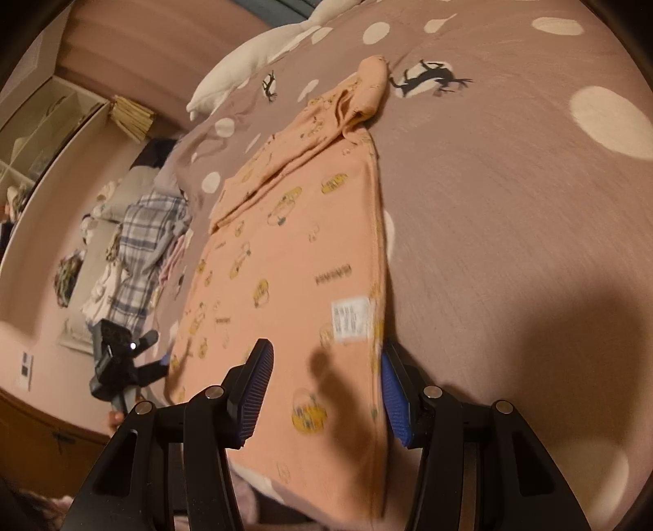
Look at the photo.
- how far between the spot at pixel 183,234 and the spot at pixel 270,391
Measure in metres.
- Around 0.714m.
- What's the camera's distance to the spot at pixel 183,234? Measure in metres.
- Around 0.694m.
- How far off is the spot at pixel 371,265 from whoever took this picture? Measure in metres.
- Around 0.135m.
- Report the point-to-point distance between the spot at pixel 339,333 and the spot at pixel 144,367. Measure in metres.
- Around 0.359m.
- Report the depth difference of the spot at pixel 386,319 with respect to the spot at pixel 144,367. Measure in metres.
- Around -0.189m.
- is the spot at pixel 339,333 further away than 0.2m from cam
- No.
